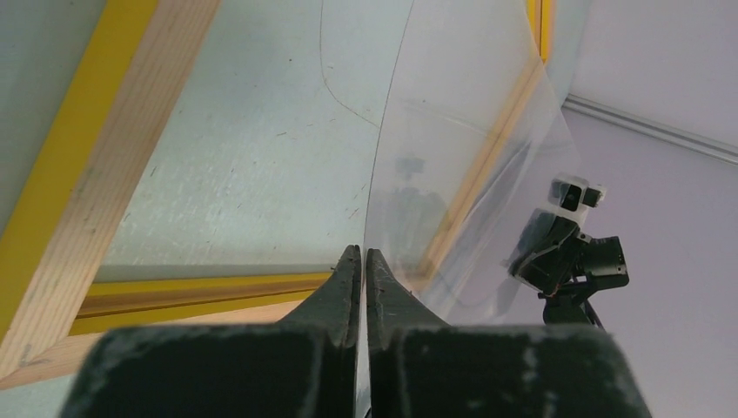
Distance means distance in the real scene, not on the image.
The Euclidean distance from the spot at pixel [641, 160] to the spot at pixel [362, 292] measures 103cm.
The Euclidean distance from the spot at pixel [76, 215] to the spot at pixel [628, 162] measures 107cm.
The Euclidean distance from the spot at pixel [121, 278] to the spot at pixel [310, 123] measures 10cm.
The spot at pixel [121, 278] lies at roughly 14cm from the camera.
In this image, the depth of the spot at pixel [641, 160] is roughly 89cm.
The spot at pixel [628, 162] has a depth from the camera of 90cm.
